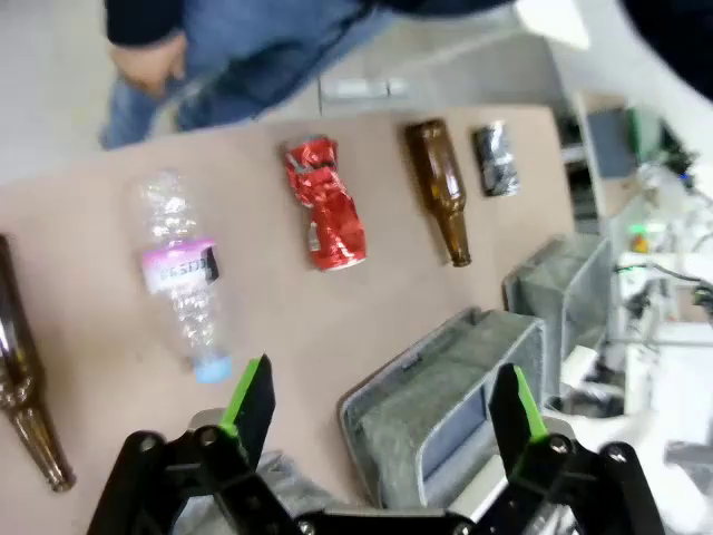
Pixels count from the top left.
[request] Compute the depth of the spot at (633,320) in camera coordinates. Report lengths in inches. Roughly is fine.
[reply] Close to 71 inches.
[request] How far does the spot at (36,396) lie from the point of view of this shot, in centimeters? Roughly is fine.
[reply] 23 centimeters or so.
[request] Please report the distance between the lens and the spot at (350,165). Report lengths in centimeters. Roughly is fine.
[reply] It's 45 centimeters away.
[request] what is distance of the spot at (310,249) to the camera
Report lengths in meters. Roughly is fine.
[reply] I'd estimate 0.41 meters.
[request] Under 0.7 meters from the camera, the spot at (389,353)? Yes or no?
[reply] yes
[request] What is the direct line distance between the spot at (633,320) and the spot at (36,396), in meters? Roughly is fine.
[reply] My estimate is 2.36 meters.
